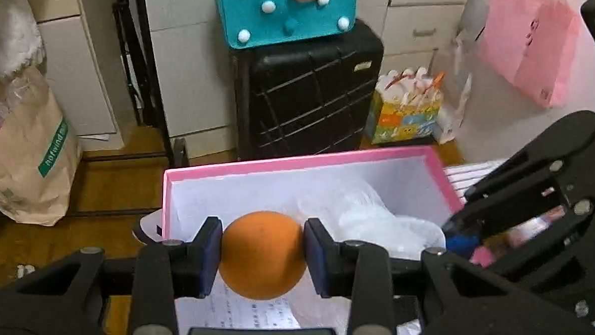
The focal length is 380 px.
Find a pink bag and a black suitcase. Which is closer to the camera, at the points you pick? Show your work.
Pink bag: pixel (533, 29), depth ~ 75.2 cm
Black suitcase: pixel (304, 95), depth ~ 83.4 cm
Compare the depths: 75.2 < 83.4
Answer: pink bag
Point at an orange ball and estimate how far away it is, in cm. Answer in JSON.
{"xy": [262, 262], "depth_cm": 13.7}
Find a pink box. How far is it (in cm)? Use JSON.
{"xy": [407, 176], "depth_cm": 27.9}
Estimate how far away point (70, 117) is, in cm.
109.3
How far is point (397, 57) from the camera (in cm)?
115.2
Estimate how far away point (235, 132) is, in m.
1.184
